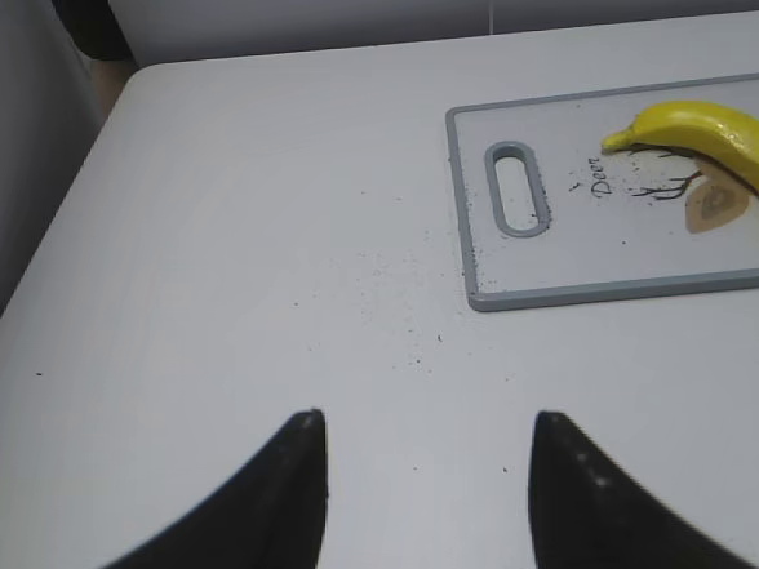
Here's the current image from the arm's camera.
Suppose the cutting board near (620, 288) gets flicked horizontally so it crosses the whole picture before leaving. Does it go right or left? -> left
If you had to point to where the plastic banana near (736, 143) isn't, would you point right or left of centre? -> left
